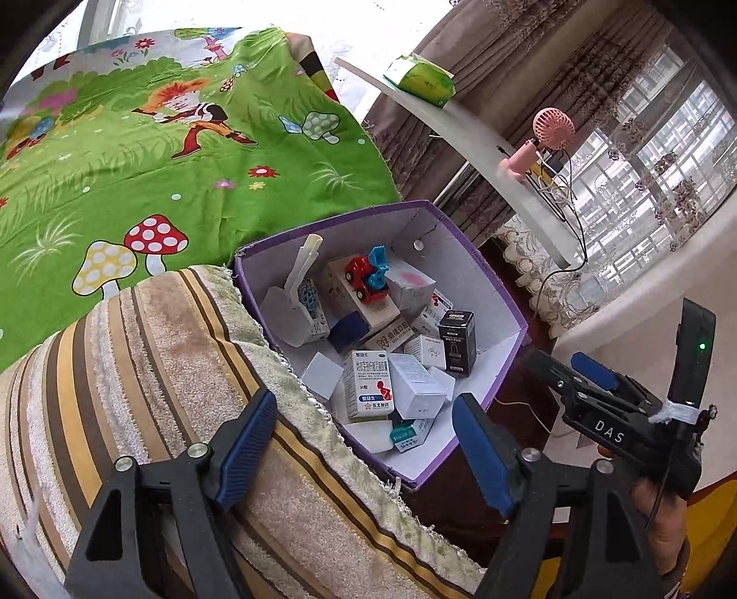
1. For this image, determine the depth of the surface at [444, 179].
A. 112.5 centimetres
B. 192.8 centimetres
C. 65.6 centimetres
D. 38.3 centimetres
A
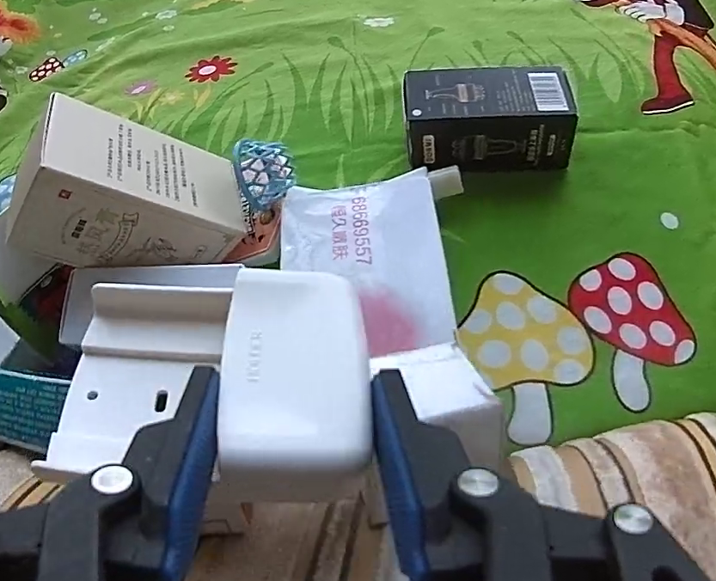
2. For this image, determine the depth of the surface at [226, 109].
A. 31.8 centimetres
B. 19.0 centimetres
A
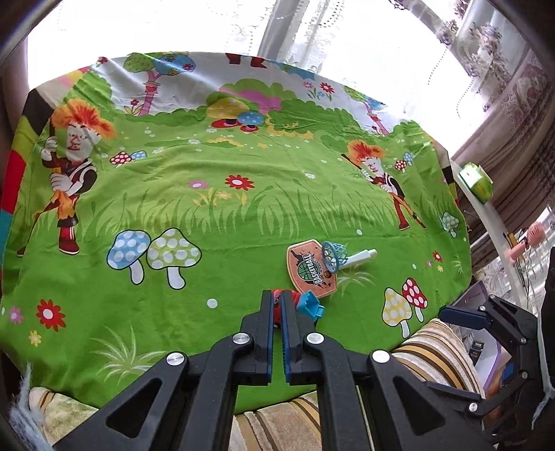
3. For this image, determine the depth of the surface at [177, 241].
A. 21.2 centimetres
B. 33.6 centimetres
A
